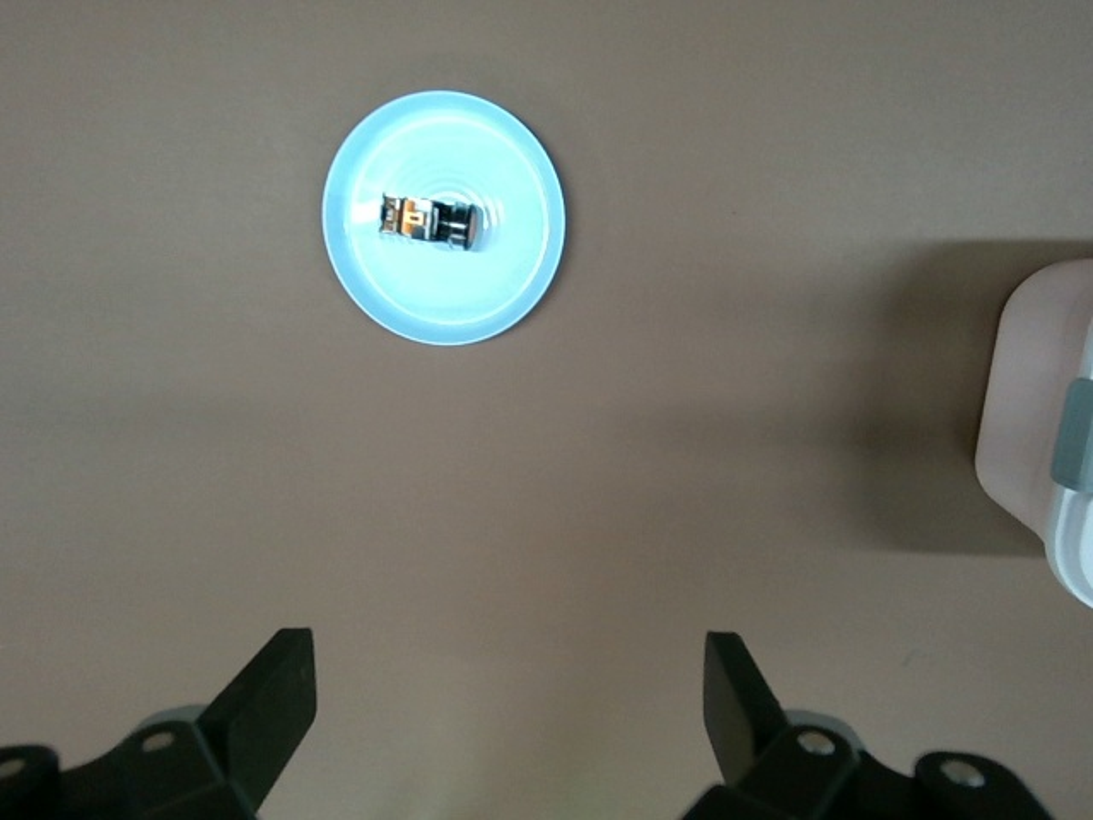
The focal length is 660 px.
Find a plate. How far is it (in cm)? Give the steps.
Pixel: (446, 146)
Edges: (444, 91), (444, 344)
Apparent size = 344 − 91 = 253 px
Real size ≈ 18.5 cm
Depth = focal length × real size ÷ apparent size = 660 × 18.5 ÷ 253 = 48.3 cm
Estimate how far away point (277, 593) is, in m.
0.605
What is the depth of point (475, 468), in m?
0.564
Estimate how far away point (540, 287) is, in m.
0.510
